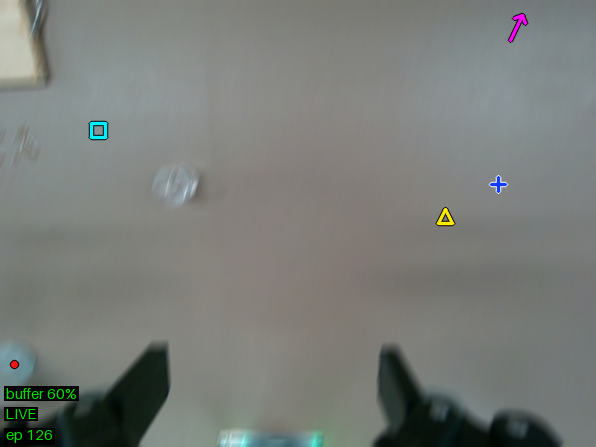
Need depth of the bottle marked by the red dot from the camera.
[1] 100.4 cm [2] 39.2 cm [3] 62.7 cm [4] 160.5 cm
3

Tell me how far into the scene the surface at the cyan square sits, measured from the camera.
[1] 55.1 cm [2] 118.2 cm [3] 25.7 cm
1

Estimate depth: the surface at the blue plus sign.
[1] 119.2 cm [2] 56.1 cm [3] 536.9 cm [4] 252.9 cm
2

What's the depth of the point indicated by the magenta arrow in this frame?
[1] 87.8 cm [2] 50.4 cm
2

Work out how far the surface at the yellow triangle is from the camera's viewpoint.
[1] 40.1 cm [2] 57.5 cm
2

